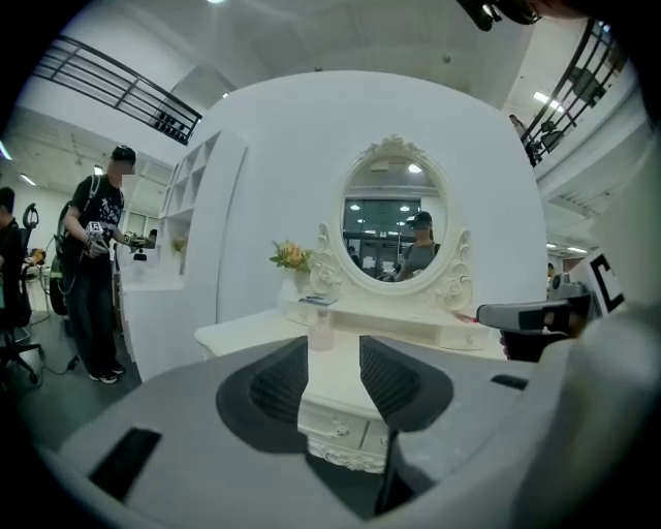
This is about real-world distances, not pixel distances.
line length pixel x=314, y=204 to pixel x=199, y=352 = 1.175 meters
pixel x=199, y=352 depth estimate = 0.751 meters
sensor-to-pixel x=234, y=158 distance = 0.911 meters
